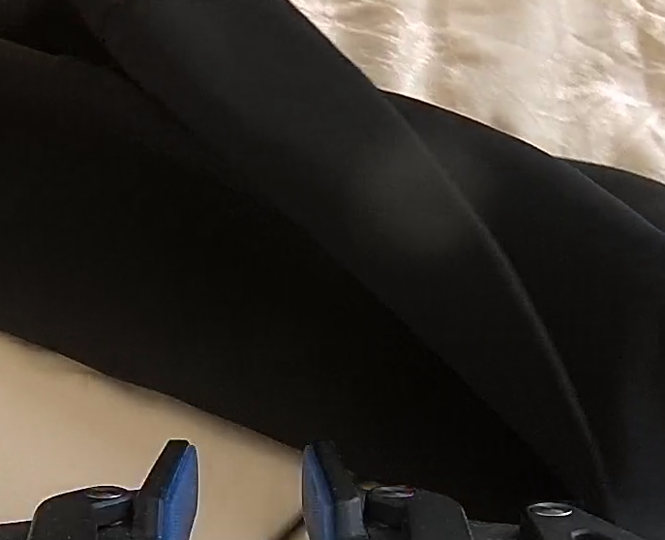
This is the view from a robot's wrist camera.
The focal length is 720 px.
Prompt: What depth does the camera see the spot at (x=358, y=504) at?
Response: 104 mm

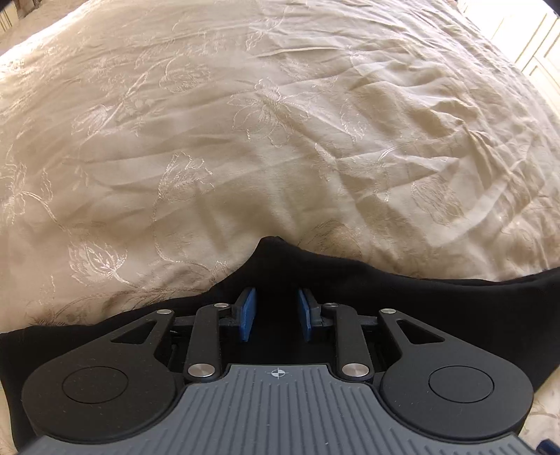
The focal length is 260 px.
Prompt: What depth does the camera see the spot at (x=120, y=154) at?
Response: 180 mm

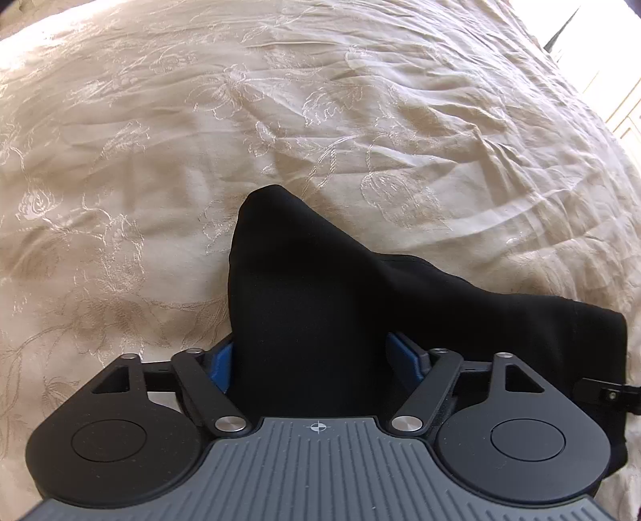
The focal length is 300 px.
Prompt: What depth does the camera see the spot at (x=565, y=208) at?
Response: 214 mm

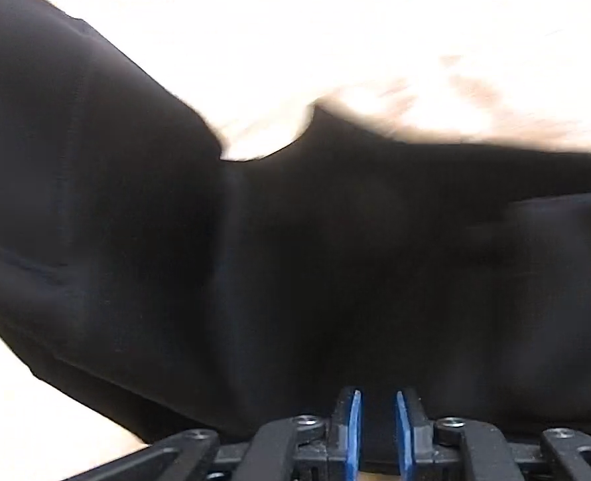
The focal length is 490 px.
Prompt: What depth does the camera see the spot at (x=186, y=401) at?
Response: 165 mm

